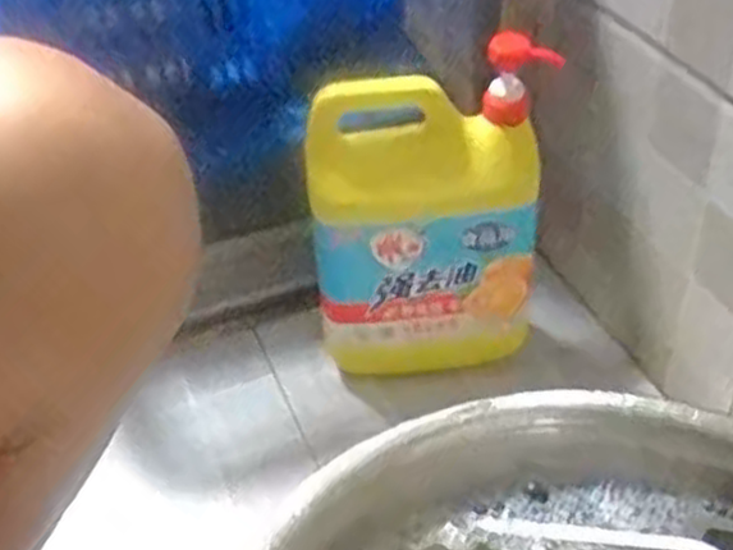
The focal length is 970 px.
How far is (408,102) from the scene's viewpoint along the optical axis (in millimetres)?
736

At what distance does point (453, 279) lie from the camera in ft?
2.575

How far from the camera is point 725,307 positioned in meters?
0.721

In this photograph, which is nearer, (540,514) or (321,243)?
(540,514)

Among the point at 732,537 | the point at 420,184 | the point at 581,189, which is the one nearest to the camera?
the point at 732,537

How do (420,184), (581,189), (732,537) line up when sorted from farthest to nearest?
(581,189) > (420,184) > (732,537)

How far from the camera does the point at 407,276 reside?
784 mm

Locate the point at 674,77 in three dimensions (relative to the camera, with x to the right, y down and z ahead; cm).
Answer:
(22.7, -14.6, 71.1)

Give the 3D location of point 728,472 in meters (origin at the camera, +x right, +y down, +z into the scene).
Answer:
(0.234, 0.128, 0.617)

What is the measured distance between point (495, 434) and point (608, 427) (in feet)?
0.245

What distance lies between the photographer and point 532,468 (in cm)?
65.0

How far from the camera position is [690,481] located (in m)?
0.627

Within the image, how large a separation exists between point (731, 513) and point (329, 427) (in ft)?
1.126

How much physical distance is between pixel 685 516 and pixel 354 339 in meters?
0.362

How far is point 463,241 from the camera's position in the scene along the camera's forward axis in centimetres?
77.1

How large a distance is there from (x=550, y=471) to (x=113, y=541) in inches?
17.72

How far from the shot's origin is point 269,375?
34.31 inches

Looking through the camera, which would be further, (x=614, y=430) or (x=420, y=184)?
(x=420, y=184)

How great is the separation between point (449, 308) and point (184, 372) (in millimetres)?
253

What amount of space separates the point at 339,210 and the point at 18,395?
0.419 meters

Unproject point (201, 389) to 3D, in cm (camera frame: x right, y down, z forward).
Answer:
(-14.8, 10.3, 86.6)

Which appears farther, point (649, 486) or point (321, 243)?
point (321, 243)

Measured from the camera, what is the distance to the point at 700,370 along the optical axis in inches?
29.49
